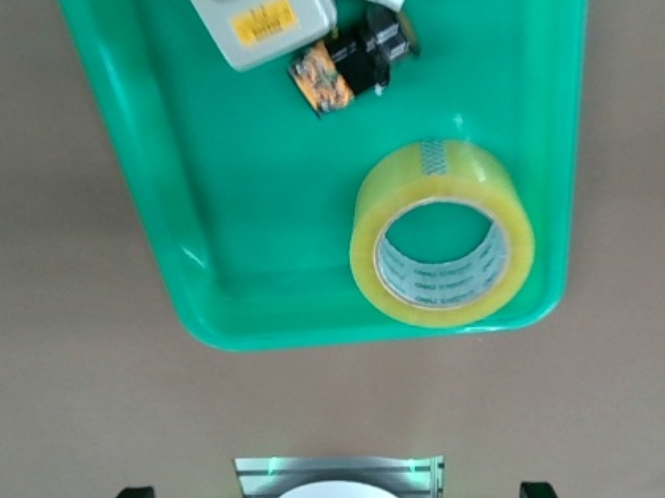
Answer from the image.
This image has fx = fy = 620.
Pick the farther one: the spot at [566, 427] or the spot at [566, 222].
A. the spot at [566, 427]
B. the spot at [566, 222]
A.
Pick the farther one: the spot at [559, 75] or the spot at [634, 245].
A. the spot at [634, 245]
B. the spot at [559, 75]
A.
Pick the farther one: the spot at [201, 304] or the spot at [46, 470].
A. the spot at [46, 470]
B. the spot at [201, 304]
A.
What's the as-the-crow-flies distance from the spot at [566, 222] to the spot at [46, 470]?
A. 51.6 cm
B. 95.9 cm
A.
What's the camera's distance to the spot at [562, 403]?
A. 70.4 cm
B. 49.8 cm
C. 99.4 cm
B.
Q: distance between the spot at [634, 245] and the spot at [562, 403]?
A. 28.3 cm
B. 9.2 cm
C. 49.7 cm
D. 16.2 cm
D.
